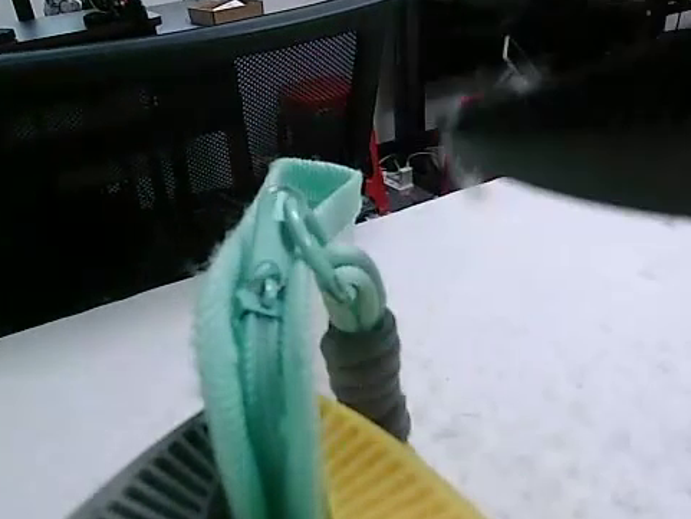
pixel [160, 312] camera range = 44.6 cm.
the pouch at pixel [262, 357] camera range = 10.4 cm.
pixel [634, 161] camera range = 9.5 cm.
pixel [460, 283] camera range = 47.2 cm.
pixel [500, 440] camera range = 35.3 cm.
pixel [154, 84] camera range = 62.3 cm.
